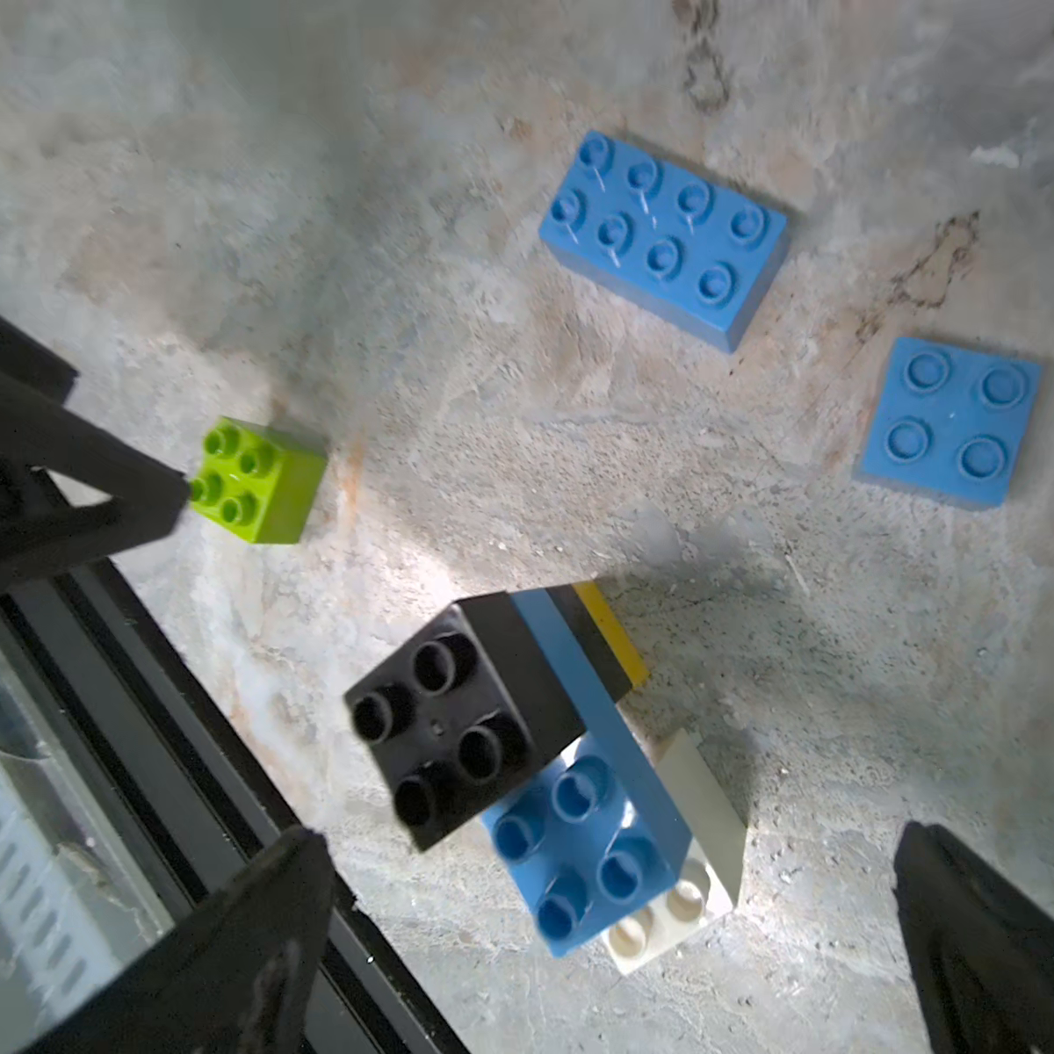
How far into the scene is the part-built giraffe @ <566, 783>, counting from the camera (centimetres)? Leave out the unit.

11.5

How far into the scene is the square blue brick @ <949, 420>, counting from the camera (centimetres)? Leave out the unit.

13.9

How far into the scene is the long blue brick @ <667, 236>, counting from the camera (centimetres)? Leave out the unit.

15.5

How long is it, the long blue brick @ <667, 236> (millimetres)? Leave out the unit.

62

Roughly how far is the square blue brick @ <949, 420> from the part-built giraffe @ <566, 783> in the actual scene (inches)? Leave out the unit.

4.5

